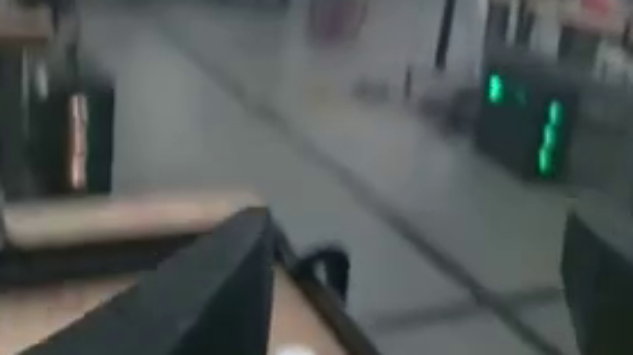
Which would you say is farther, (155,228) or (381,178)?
(381,178)

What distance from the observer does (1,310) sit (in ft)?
2.385

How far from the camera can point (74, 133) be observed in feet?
9.114

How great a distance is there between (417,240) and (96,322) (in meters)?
2.929

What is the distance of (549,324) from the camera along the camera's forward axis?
2.480 m

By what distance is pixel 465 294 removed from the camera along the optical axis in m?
2.605

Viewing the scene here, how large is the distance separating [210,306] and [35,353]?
0.019 meters

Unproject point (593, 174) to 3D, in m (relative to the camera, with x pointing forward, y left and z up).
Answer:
(3.687, -1.404, 0.021)

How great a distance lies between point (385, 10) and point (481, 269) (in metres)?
2.386

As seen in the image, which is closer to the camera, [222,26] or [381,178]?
[381,178]

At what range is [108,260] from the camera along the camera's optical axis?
81.2cm

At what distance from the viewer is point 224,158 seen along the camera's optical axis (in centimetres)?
348.8

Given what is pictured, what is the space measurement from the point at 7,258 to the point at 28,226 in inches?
3.74

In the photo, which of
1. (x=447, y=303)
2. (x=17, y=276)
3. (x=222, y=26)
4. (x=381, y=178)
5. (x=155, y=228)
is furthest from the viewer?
(x=222, y=26)

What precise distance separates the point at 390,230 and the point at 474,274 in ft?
1.326

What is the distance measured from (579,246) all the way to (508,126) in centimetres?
383.5

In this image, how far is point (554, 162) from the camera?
3720mm

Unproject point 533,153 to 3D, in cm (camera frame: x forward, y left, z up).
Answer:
(366.9, -109.7, 12.4)

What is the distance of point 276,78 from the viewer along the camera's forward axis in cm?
472.1

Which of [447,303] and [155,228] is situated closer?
[155,228]

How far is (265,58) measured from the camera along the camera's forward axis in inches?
192.02

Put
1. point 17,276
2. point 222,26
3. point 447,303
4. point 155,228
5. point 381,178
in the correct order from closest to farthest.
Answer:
point 17,276 < point 155,228 < point 447,303 < point 381,178 < point 222,26

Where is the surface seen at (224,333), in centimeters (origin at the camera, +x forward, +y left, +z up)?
(8.6, 1.1, -1.8)
